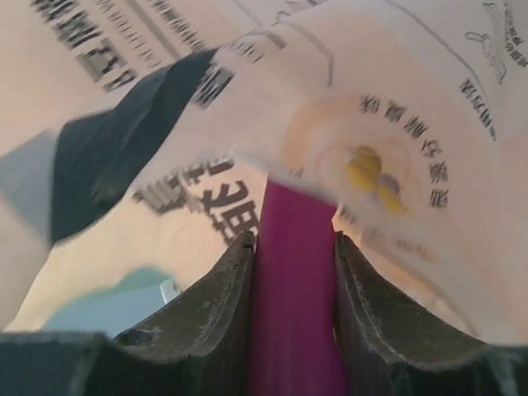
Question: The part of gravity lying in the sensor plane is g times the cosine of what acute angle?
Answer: Around 11°

